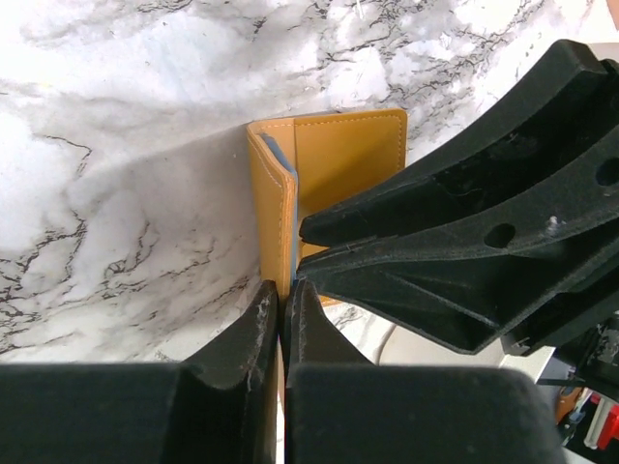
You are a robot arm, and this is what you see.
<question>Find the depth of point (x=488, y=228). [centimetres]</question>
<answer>roughly 13.0 cm</answer>
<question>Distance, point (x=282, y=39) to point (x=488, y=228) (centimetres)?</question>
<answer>roughly 11.7 cm</answer>
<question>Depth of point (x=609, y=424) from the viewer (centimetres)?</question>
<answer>roughly 124.6 cm</answer>
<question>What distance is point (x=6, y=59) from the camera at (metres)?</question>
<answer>roughly 0.124 m</answer>
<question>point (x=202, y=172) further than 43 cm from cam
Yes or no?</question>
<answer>no</answer>
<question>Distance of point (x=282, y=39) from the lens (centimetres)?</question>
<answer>roughly 18.0 cm</answer>
